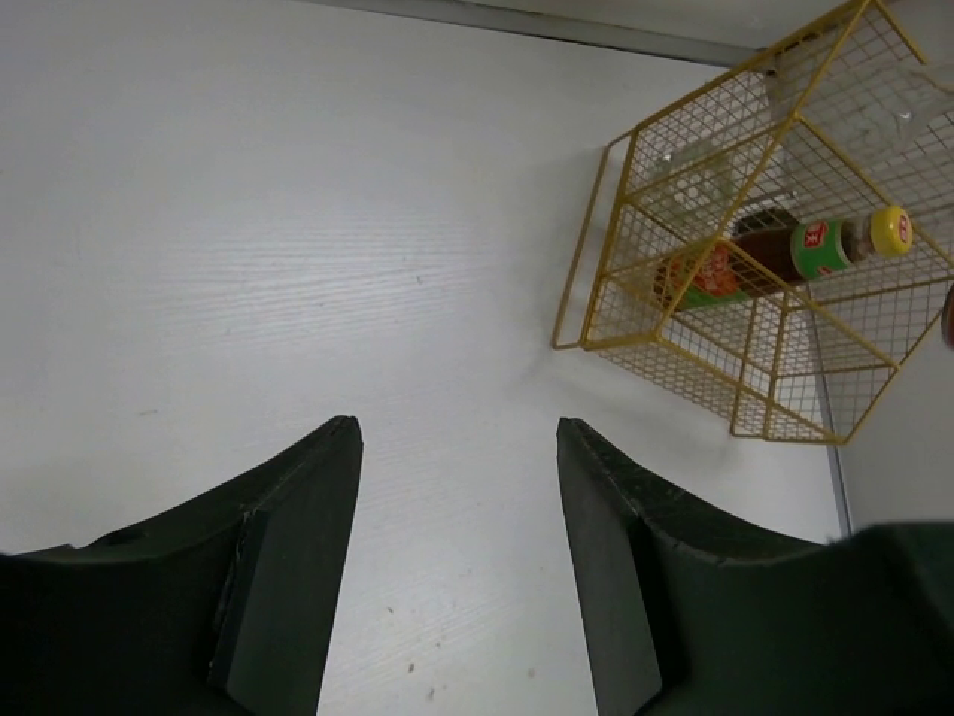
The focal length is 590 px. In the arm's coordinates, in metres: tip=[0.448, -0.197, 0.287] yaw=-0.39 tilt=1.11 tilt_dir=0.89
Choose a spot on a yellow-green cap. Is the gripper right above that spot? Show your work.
Yellow-green cap: at (892, 231)
Spot straight below the gripper: (265, 442)
Gap right in the picture ~ 0.337 m
Gap up in the picture ~ 0.131 m
Picture right, in the arm's axes = (cos(yaw), sin(yaw)) = (cos(-0.39), sin(-0.39)) = (0.925, -0.380)
Picture up, in the arm's axes = (-sin(yaw), cos(yaw)) = (0.380, 0.925)
Move = gap right * picture right + gap up * picture up = 0.337 * (0.925, -0.380) + 0.131 * (0.380, 0.925) = (0.362, -0.007) m
Goal = tip + move = (0.448, -0.197) + (0.362, -0.007) = (0.810, -0.204) m
Distance to move = sqrt(0.362**2 + (-0.007)**2) = 0.362 m
Lined up (within 0.02 m)? 0.362 >= 0.02, so no
